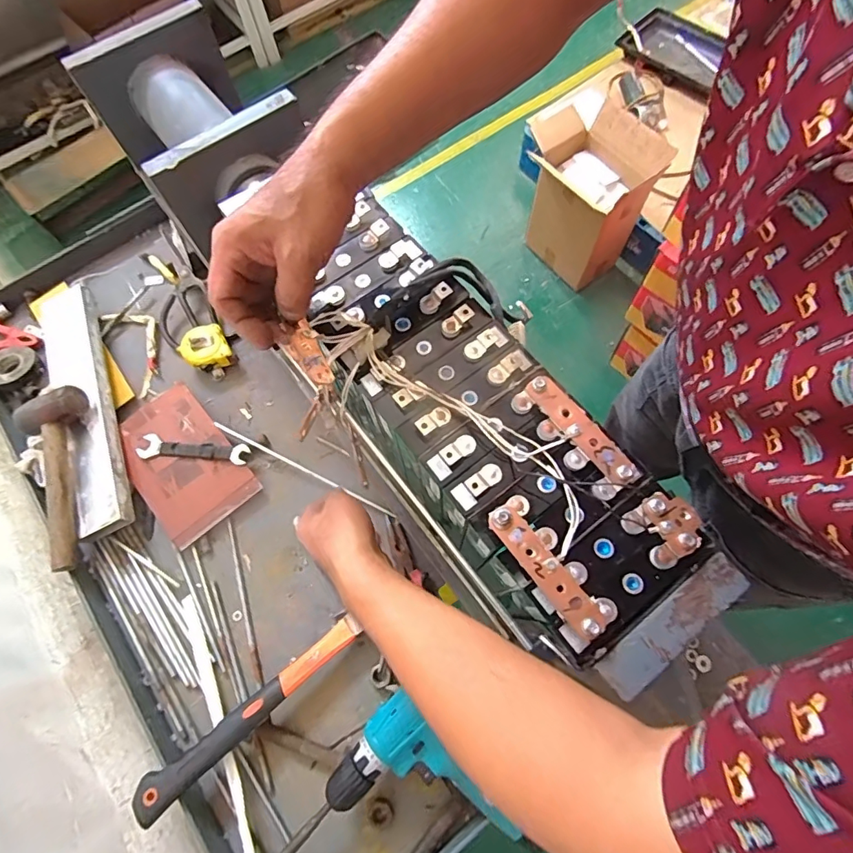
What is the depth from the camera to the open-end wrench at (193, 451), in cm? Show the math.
Edges: (137, 447), (251, 454)
Actual size parallel to the image plane ≈ 16.2 cm
Size in pixels = √((251 − 137)² + (454 − 447)²) = 114 px
Focal length ≈ 480 px
Distance from the camera = focal length × actual size ÷ size in pixels = 480 × 16.2 ÷ 114 = 68.2 cm
